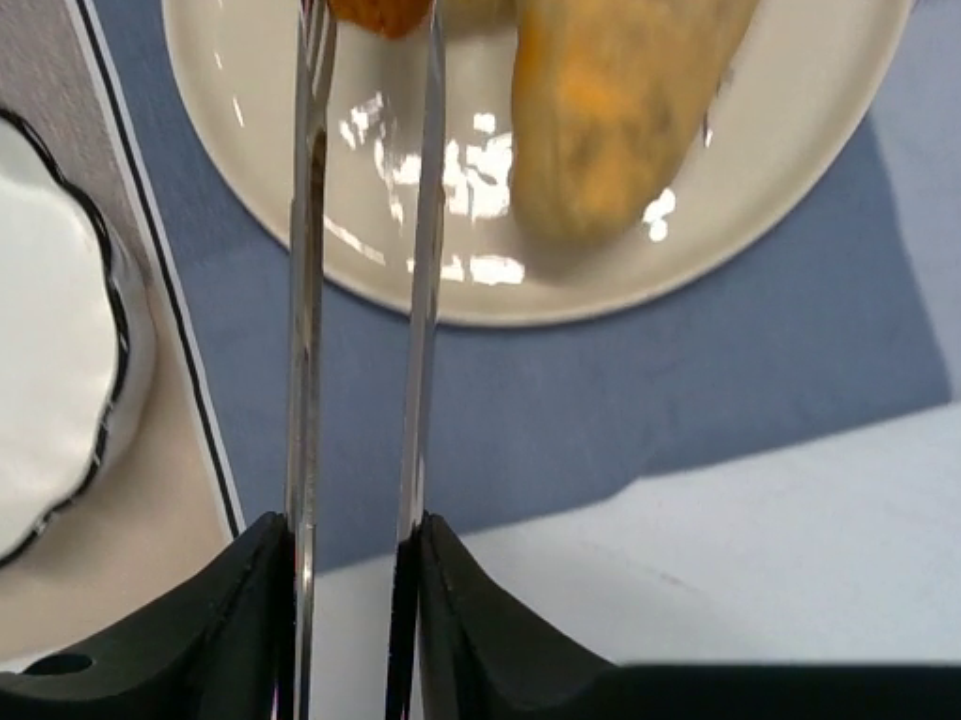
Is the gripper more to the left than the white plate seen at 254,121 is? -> nope
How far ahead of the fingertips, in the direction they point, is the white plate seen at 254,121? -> 0.136 m
